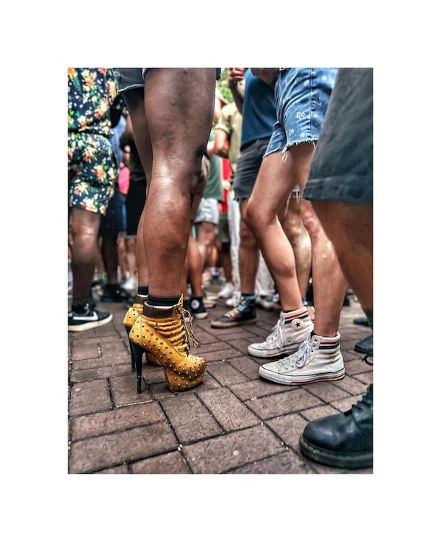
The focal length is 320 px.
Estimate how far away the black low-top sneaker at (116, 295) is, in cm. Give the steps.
Edge pixels: (101, 295), (132, 297)
True size across the view ≈ 21.0 cm
Size in pixels = sqrt((132 - 101)^2 + (297 - 295)^2) = 31 px
Depth = focal length * true size / size in pixels = 320 * 21.0 / 31 = 216.8 cm
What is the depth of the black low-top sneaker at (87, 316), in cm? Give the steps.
Edge pixels: (67, 327), (112, 315)
True size across the view ≈ 22.2 cm
Size in pixels = sqrt((112 - 67)^2 + (327 - 315)^2) = 47 px
Depth = focal length * true size / size in pixels = 320 * 22.2 / 47 = 151.1 cm
